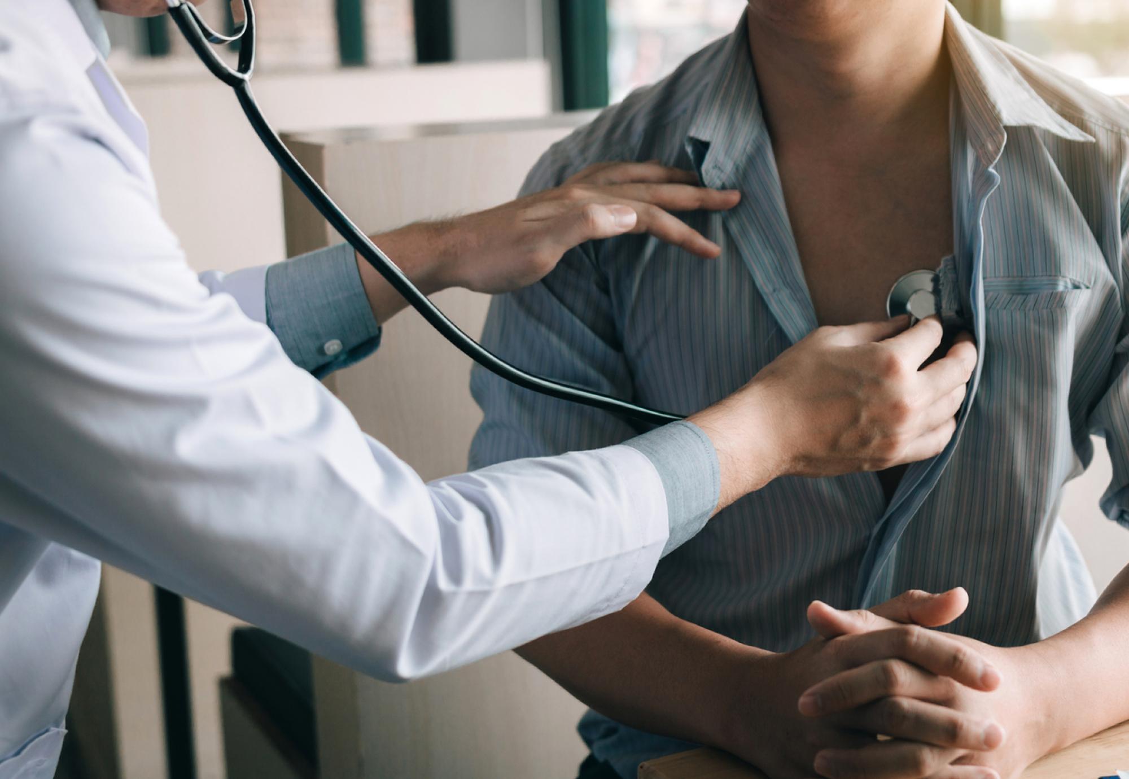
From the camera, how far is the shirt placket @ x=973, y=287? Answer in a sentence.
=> Looking through the camera, the shirt placket @ x=973, y=287 is about 1354 mm away.
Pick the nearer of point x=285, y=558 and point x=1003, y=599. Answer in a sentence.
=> Of point x=285, y=558 and point x=1003, y=599, the shallower in depth is point x=285, y=558.
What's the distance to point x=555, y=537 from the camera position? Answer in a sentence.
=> The distance from the camera to point x=555, y=537 is 1148 mm.
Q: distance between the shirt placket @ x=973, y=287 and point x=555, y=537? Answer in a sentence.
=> The estimated distance from point x=555, y=537 to the shirt placket @ x=973, y=287 is 432 mm.
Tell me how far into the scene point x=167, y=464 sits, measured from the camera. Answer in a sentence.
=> The z-distance from the camera to point x=167, y=464 is 1050 mm.
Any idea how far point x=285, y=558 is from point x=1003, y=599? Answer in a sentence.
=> The estimated distance from point x=1003, y=599 to point x=285, y=558 is 651 mm.
